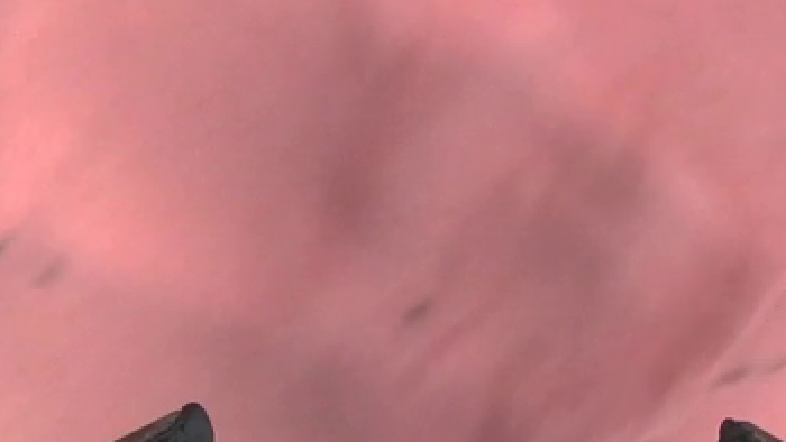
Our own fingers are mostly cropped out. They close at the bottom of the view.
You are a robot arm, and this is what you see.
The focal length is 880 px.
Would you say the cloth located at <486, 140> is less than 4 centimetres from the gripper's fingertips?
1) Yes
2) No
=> 2)
